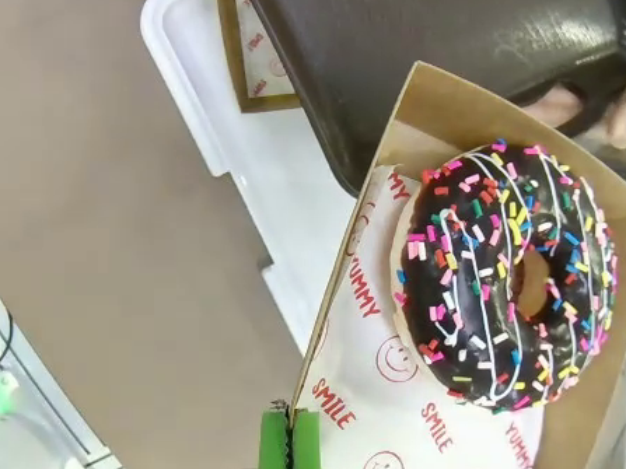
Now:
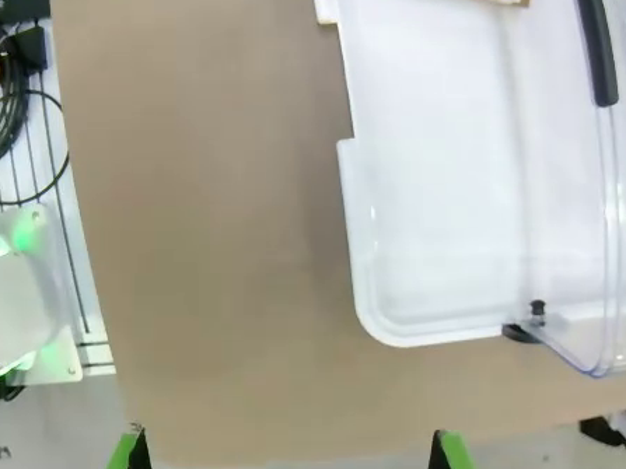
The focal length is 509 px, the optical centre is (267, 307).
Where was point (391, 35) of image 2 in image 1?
[276, 160]
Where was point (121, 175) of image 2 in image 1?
[89, 352]
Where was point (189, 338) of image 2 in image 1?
[194, 448]
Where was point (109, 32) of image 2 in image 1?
[25, 234]
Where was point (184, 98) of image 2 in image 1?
[117, 273]
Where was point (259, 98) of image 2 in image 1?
[182, 252]
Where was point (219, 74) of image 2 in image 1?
[139, 243]
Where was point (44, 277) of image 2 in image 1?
[34, 427]
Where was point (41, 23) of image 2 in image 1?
out of view
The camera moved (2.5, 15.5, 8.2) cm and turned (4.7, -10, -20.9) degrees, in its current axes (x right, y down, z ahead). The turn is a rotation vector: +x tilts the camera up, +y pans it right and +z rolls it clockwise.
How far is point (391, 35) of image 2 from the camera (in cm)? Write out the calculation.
Same point in image 1: (276, 160)
Lens distortion: too large to triangulate
Depth by eye ~ 37.7 cm
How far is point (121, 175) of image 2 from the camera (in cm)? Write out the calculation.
Same point in image 1: (89, 352)
Lens distortion: too large to triangulate
Depth by eye ~ 43.8 cm
